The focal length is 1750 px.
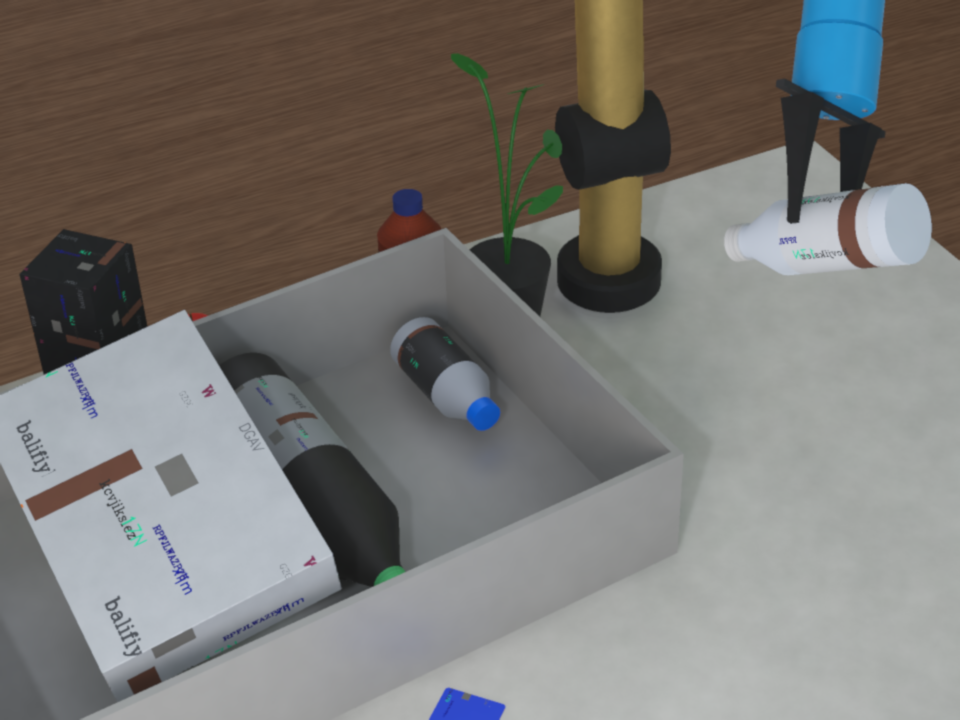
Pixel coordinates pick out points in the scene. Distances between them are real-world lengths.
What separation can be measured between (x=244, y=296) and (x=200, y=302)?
85 millimetres

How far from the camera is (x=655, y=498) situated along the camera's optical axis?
1.508 m

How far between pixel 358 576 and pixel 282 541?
125 mm

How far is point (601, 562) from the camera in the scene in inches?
59.72

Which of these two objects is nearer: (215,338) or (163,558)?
(163,558)

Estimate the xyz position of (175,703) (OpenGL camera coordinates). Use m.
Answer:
(-0.230, -0.259, -1.324)

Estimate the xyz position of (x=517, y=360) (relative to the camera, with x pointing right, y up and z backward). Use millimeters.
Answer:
(36, 0, -1706)

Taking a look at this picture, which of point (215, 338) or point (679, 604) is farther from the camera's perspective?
point (215, 338)

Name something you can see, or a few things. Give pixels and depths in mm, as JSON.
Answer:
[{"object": "bottle", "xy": [837, 232], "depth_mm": 1309}]

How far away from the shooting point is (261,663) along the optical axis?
135.2 centimetres

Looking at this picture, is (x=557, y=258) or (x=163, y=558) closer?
(x=163, y=558)

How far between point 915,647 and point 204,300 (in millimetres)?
2138

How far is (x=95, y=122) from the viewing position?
3906mm

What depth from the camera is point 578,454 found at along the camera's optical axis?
1.661 meters

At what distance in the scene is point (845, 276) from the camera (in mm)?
1884

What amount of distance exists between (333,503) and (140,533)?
179mm

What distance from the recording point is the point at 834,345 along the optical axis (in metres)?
1.794

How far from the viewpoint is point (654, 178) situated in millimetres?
3670
